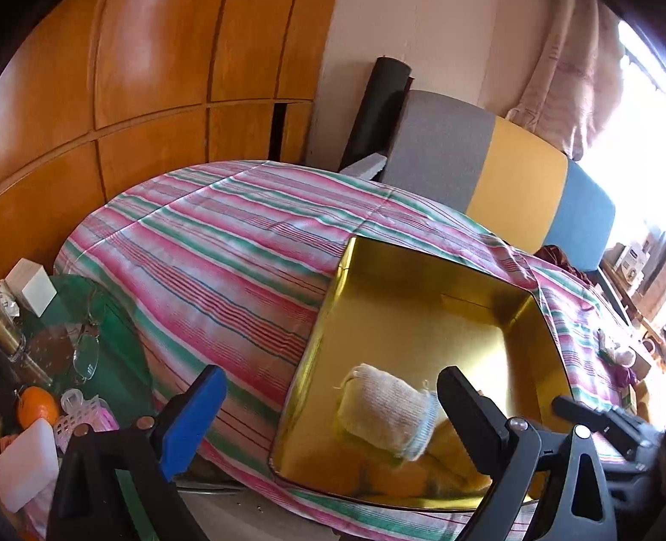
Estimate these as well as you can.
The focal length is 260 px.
the folded yellow cloth near [451, 457] compared to pixel [142, 189], nearer	The folded yellow cloth near [451, 457]
pixel [142, 349] minus the light blue cuff near [423, 431] depth	0.055 m
the light blue cuff near [423, 431]–pixel [267, 492] distance	0.126 m
larger camera distance pixel [267, 492] or pixel [325, 178]	Pixel [325, 178]
